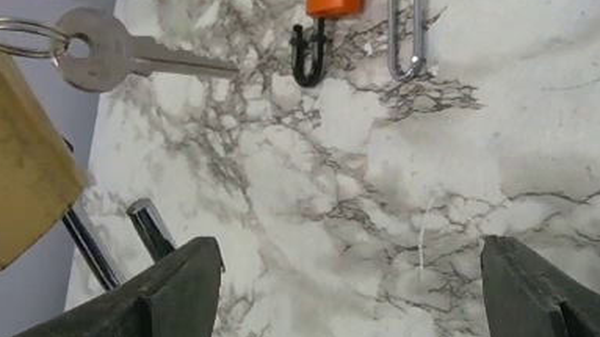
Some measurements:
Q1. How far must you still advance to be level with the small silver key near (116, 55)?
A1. Around 29mm

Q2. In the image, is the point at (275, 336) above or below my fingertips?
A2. Below

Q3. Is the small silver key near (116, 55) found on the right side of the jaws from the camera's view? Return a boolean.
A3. False

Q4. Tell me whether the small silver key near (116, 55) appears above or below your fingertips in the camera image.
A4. Above

